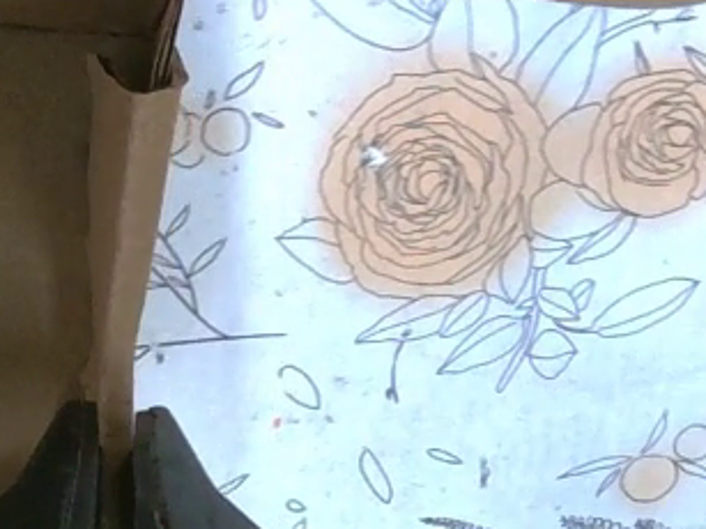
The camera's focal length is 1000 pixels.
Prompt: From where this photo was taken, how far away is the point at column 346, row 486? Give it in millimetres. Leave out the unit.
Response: 195

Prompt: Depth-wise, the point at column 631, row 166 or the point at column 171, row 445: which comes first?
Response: point at column 171, row 445

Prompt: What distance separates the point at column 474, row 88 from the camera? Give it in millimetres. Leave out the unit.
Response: 180

